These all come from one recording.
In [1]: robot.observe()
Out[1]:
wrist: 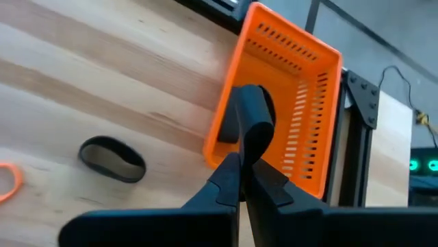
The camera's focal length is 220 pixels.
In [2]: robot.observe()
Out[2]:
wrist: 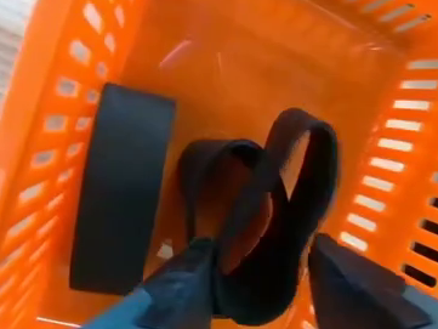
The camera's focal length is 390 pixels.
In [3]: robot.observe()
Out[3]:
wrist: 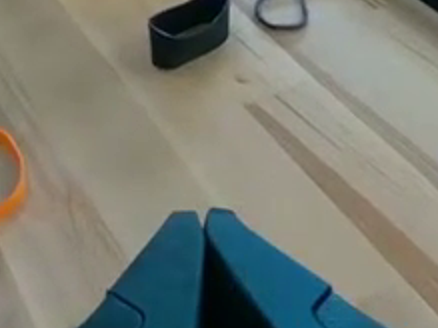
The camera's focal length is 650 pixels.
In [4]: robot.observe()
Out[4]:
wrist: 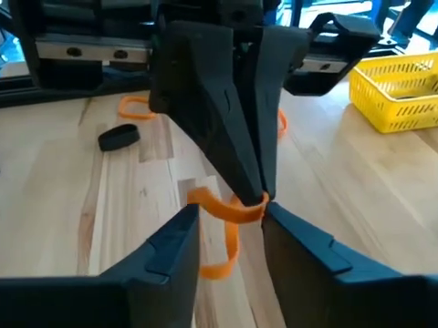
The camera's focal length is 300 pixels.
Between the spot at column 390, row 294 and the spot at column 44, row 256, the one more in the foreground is the spot at column 390, row 294.
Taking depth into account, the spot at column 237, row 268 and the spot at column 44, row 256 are 178 millimetres apart.
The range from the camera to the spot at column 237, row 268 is 257 millimetres.
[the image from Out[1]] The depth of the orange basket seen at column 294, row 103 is 262 millimetres.
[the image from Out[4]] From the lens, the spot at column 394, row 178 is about 333 millimetres away.
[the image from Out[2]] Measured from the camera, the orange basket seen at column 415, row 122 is 126 millimetres away.
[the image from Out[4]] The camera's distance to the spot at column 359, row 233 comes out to 281 millimetres.
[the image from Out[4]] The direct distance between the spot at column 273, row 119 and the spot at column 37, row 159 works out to 343 millimetres.
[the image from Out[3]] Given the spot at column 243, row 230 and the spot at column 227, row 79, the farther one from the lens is the spot at column 227, row 79.
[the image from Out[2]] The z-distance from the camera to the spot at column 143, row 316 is 61 millimetres.
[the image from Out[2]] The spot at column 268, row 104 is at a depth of 127 millimetres.
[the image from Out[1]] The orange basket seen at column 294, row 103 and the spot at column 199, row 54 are 123 millimetres apart.
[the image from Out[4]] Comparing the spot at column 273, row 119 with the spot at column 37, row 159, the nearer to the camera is the spot at column 273, row 119.
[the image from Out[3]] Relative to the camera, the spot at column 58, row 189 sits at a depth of 285 millimetres.
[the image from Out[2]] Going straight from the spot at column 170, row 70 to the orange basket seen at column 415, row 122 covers 79 millimetres.
